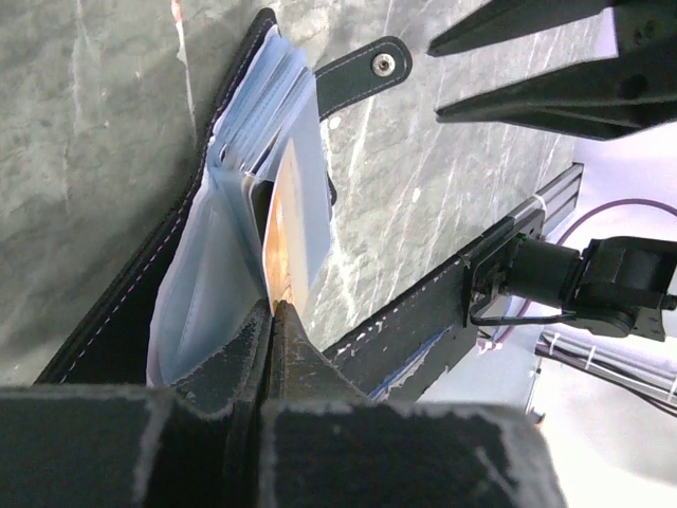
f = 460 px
Question: Can you tell how much farther the camera is from the point at (325,40) than from the point at (122,205)? Roughly is fine.
Answer: 0.06 m behind.

Question: Can you tell how much farther the camera is from the point at (111,28) than from the point at (112,427)? Roughly is fine.
Answer: 0.10 m behind.

Question: Can you tell how much farther the camera is from the point at (377,330) than from the point at (630,58)? Roughly is fine.
Answer: 0.17 m behind.

Question: How far are the point at (162,36) and the point at (325,40) from each other? Roughly is fine.
Answer: It's about 0.09 m.

